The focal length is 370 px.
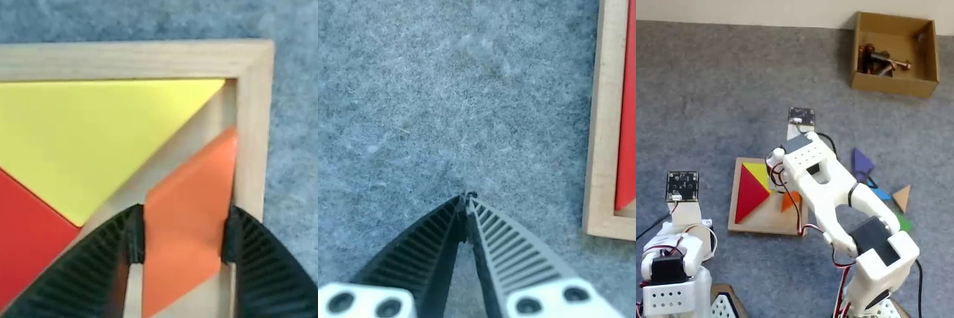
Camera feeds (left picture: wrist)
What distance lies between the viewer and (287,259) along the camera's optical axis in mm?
93

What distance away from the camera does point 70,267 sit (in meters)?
0.094

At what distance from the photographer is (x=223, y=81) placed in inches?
4.19

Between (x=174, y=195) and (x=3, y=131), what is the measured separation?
56 millimetres

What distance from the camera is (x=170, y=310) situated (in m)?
0.150

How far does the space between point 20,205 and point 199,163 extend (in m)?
0.063

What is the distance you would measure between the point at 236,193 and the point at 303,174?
0.075 feet

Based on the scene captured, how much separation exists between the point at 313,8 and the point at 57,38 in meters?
0.075

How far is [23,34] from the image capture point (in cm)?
11.2

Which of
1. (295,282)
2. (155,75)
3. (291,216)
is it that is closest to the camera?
(295,282)

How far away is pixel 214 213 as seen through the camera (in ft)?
0.374

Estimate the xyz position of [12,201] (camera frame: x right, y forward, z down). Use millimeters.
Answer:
(-48, 126, 14)

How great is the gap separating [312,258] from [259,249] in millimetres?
47

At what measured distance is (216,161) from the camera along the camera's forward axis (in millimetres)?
106

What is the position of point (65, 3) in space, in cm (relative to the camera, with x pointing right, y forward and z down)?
(-2.7, 10.7, -4.5)

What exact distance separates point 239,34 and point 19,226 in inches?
3.78

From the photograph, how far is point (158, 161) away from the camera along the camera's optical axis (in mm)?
124

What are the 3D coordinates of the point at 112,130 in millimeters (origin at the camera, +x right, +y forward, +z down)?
(-14, 114, -9)

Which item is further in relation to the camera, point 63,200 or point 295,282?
point 63,200

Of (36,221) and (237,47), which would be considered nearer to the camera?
(237,47)

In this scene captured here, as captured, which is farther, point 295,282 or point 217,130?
point 217,130

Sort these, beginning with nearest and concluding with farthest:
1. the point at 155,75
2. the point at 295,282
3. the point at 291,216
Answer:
the point at 295,282, the point at 155,75, the point at 291,216

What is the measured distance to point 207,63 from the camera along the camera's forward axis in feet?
0.342
